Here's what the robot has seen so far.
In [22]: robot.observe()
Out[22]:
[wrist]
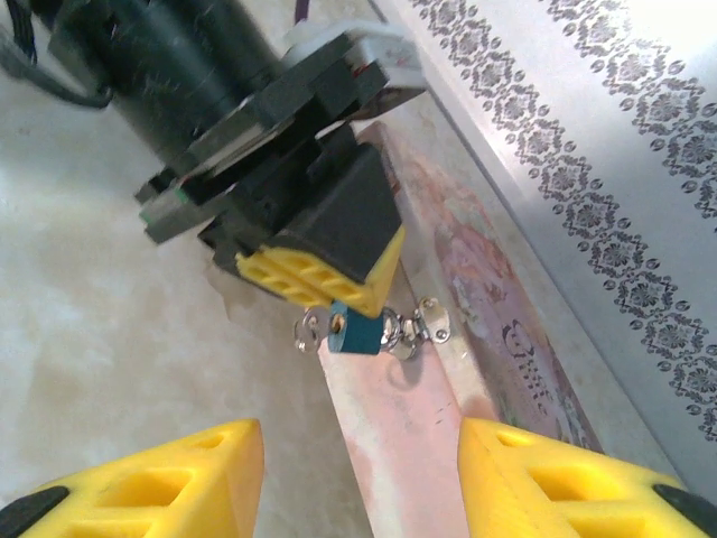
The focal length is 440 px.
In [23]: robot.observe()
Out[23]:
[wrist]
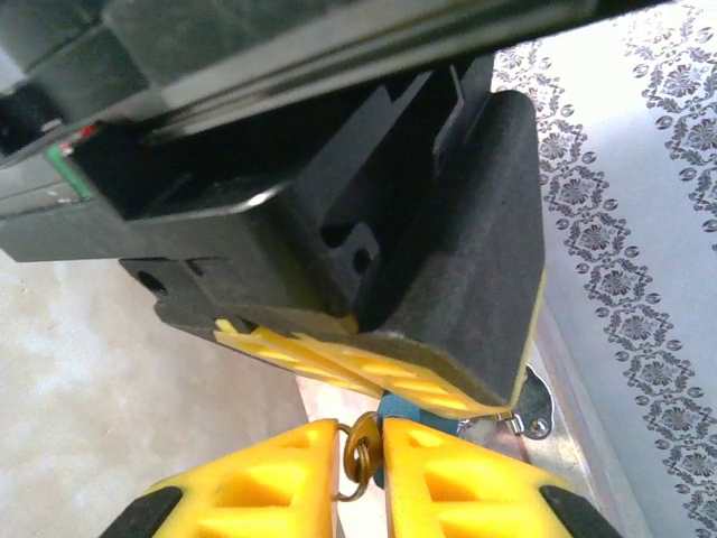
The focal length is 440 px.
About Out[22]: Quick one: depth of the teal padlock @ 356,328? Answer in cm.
about 18.8 cm
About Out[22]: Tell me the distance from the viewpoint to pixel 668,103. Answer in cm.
about 49.6 cm
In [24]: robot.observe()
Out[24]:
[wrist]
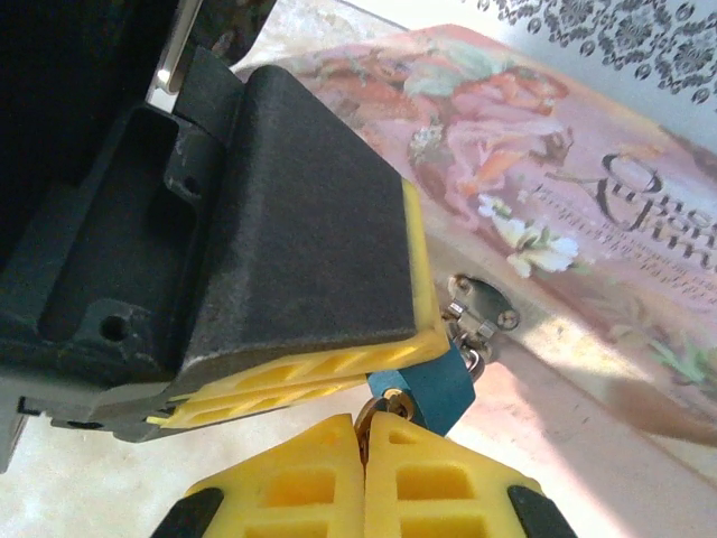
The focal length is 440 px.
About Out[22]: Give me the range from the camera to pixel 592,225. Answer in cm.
about 57.3 cm
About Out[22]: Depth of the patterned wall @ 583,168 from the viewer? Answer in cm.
about 56.7 cm
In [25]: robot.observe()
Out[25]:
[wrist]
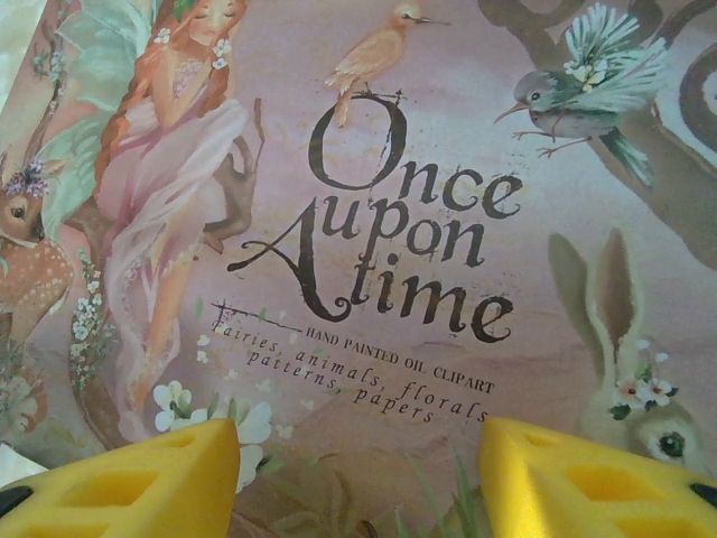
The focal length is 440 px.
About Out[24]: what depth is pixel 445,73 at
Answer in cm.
about 20.5 cm
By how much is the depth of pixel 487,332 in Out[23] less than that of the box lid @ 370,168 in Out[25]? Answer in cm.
5.2 cm
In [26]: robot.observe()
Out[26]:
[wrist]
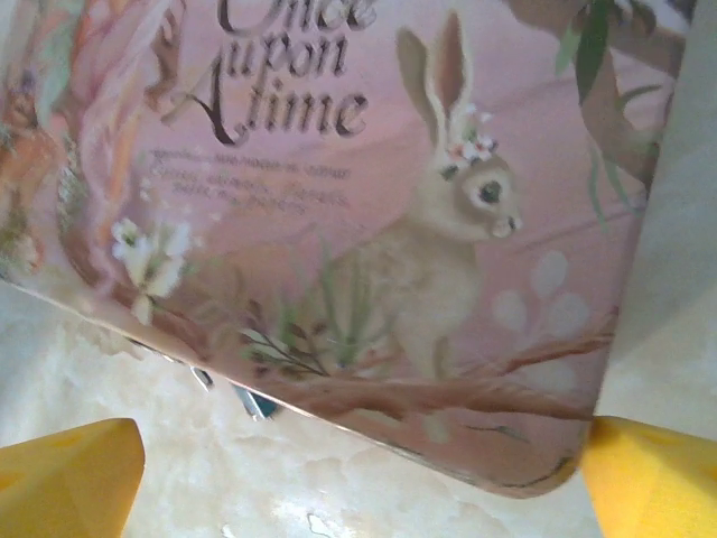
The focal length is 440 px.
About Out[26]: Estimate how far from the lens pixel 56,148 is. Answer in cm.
about 16.2 cm
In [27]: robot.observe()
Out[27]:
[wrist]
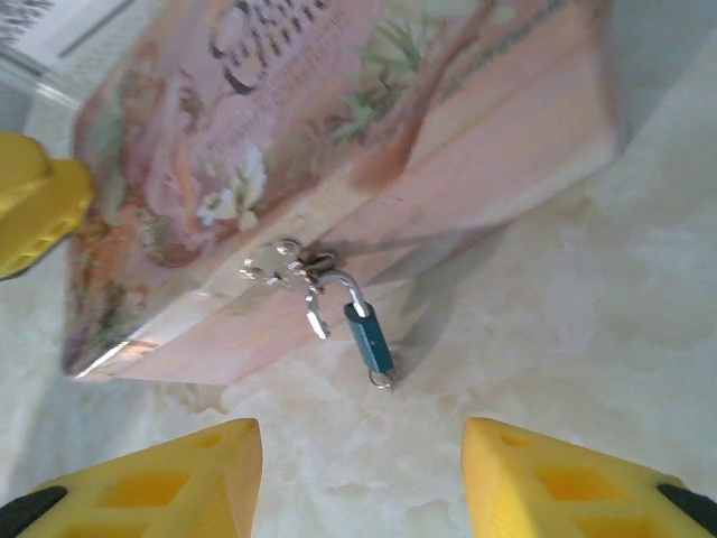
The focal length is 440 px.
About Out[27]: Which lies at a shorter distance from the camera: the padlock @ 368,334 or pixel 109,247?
the padlock @ 368,334
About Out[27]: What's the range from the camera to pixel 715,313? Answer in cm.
about 13.8 cm
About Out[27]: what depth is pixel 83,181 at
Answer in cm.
about 20.5 cm
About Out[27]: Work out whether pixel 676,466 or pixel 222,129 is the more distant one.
pixel 222,129
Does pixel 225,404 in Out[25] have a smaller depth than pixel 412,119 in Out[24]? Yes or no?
yes
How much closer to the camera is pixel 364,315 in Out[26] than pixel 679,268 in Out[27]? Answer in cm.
4.3 cm
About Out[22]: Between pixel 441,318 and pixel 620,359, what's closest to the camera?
pixel 441,318
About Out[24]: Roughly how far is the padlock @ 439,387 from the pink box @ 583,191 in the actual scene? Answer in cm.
about 10.8 cm
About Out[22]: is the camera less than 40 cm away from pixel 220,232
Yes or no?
yes
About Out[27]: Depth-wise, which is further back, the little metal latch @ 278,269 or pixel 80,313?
pixel 80,313
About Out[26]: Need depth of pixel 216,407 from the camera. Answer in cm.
about 22.3 cm
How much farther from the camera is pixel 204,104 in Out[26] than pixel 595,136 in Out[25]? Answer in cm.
3.2 cm
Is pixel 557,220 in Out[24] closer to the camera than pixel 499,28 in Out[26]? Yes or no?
no
